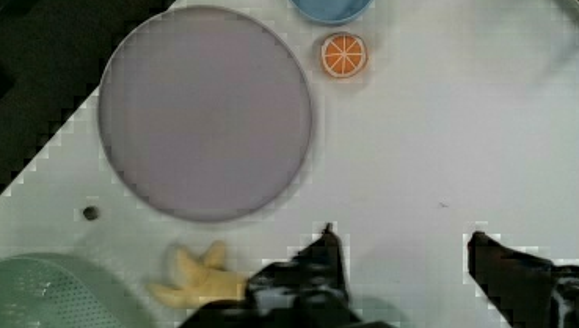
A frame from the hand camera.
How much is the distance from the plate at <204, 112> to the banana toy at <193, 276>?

Straight-line distance, the plate at <204, 112> to the banana toy at <193, 276>: 163 millimeters.

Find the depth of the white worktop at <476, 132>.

The white worktop at <476, 132> lies at roughly 495 millimeters from the camera.

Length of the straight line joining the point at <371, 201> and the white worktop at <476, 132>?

Taking depth into account, the point at <371, 201> and the white worktop at <476, 132> are 132 millimeters apart.

